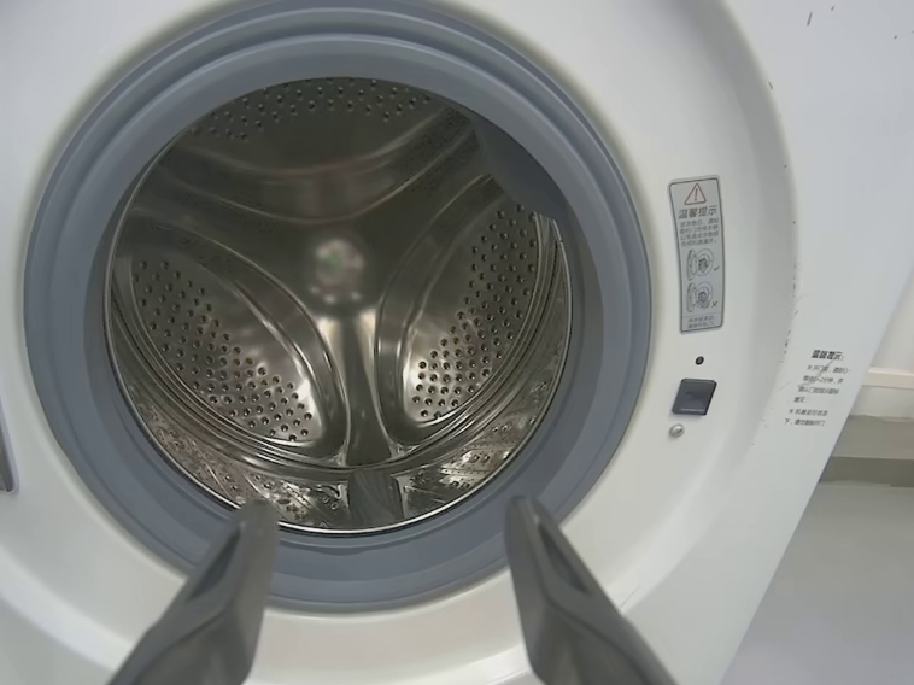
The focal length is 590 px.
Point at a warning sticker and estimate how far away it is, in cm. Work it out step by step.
Pixel: (696, 194)
Endpoints: (694, 178), (706, 330)
Size in pixels = √((706 − 694)² + (330 − 178)²) = 152 px
Real size ≈ 8.0 cm
Distance from the camera = focal length × real size / size in pixels = 590 × 8.0 / 152 = 31.1 cm
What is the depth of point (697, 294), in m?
0.312
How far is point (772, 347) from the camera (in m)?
0.318
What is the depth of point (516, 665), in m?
0.402
